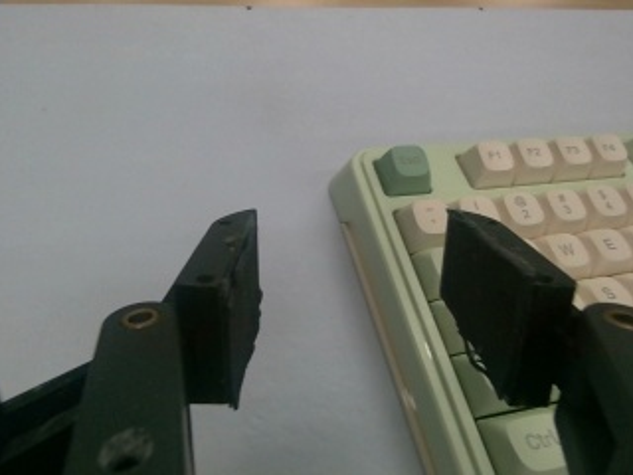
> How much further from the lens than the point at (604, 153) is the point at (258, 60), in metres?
0.095
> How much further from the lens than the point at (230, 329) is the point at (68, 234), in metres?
0.105
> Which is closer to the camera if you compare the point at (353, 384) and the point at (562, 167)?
point at (353, 384)
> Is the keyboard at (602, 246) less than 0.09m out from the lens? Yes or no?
No
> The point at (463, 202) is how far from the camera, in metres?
0.159
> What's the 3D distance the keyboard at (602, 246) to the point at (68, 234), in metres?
0.210
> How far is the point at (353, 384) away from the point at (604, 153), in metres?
0.146
